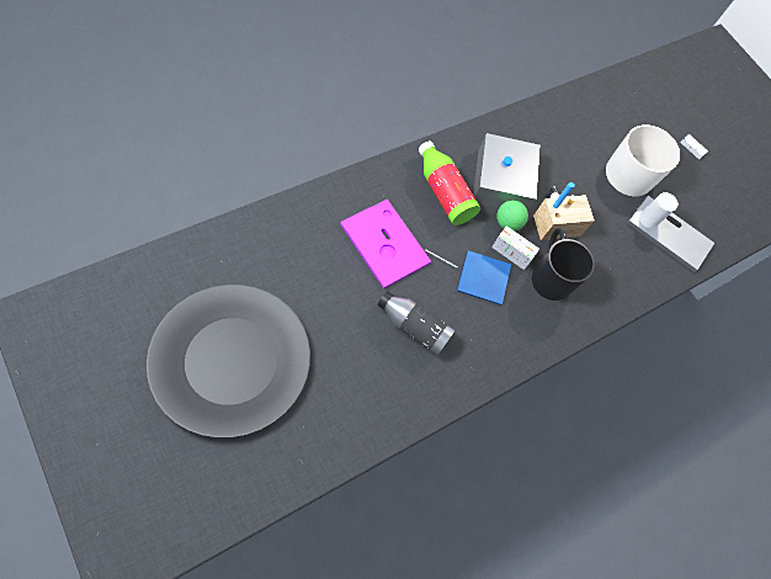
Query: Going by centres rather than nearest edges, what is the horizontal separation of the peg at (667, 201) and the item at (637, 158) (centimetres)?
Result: 11.0
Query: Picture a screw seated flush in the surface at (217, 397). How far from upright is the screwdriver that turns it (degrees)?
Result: 1
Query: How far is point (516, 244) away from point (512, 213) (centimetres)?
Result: 5.8
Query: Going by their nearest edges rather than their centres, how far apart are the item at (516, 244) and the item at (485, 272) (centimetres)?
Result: 0.9
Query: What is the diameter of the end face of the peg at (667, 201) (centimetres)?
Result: 3.9
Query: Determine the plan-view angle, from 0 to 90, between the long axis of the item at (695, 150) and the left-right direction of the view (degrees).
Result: 49
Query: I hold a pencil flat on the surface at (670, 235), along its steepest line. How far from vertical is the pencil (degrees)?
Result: 90
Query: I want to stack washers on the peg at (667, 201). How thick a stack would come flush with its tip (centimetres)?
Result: 6.5
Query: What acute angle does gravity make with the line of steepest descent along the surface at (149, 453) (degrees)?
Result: 90
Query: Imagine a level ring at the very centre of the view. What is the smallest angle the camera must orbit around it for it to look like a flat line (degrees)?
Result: 66
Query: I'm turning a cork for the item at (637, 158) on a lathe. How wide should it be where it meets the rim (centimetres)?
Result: 10.1
